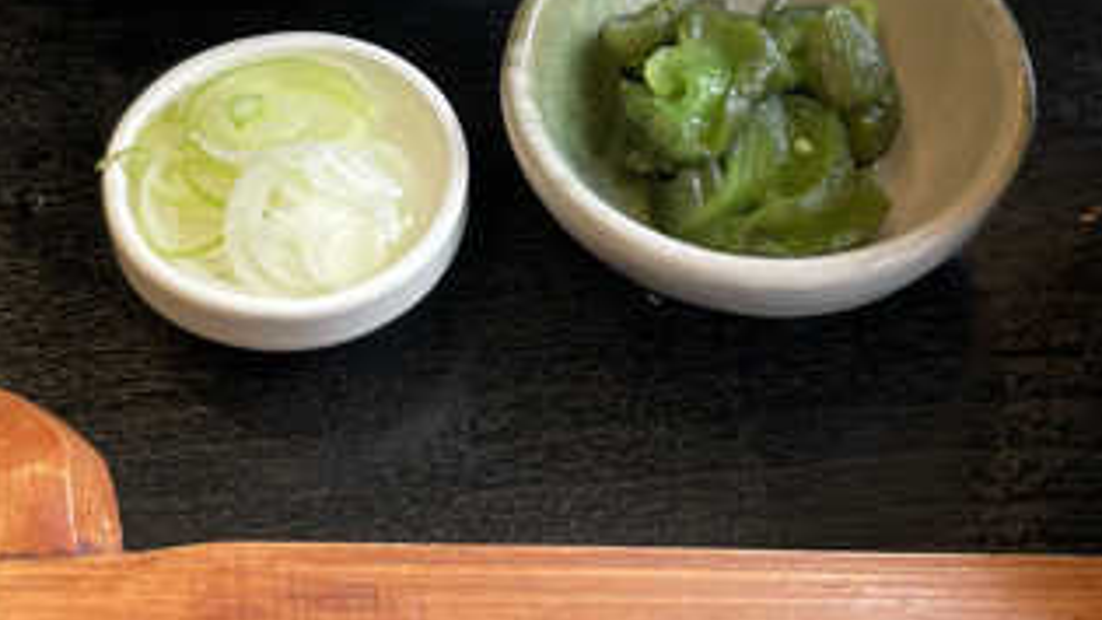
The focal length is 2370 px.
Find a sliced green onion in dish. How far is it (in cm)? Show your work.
Location: (274, 176)
Endpoints: (110, 162), (418, 197)
Size in the image = √((418 - 110)² + (197 - 162)²) = 310 px
Actual size ≈ 4.3 cm
Distance = focal length · actual size / size in the image = 2370 · 4.3 / 310 = 32.9 cm
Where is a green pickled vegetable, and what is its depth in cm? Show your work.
Location: (753, 120)
Endpoints: (596, 40), (883, 190)
Size in the image = √((883 - 596)² + (190 - 40)²) = 324 px
Actual size ≈ 4.6 cm
Distance = focal length · actual size / size in the image = 2370 · 4.6 / 324 = 33.6 cm
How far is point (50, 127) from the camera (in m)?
0.35
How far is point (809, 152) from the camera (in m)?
0.34
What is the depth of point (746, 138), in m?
0.33
